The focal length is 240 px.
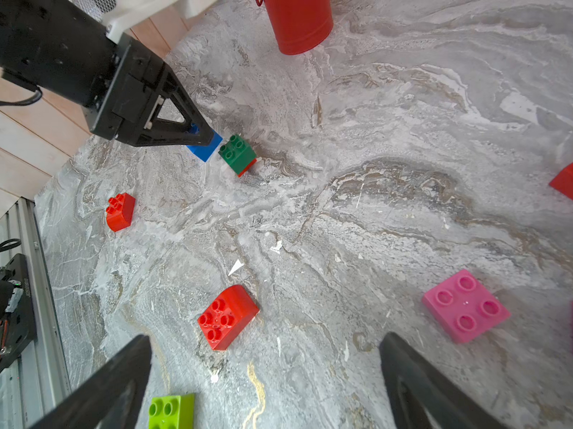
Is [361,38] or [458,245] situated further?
[361,38]

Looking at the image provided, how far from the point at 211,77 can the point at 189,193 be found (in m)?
0.26

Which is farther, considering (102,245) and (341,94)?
(102,245)

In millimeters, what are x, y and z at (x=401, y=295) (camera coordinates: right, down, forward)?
(89, 59, 197)

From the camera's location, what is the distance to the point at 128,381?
0.08 meters

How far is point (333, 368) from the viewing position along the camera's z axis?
0.19 meters

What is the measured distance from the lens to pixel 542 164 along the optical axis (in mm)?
205

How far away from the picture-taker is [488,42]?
0.27m

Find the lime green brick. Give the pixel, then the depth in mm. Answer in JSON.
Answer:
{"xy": [171, 410], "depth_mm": 192}

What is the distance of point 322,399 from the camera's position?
0.18 m

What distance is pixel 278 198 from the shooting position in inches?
10.92

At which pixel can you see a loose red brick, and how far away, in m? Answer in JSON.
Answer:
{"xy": [227, 318], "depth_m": 0.209}

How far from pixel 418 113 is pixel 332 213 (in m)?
0.14

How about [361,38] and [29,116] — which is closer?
[361,38]

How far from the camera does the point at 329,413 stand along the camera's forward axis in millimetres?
179

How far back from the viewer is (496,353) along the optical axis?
0.17 meters

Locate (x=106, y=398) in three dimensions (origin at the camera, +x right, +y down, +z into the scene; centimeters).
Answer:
(-5.2, 5.0, 6.6)

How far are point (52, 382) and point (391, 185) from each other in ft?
1.43

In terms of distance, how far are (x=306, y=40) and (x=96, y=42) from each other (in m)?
0.31

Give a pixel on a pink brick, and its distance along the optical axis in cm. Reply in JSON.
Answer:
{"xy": [465, 305], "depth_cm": 16.5}
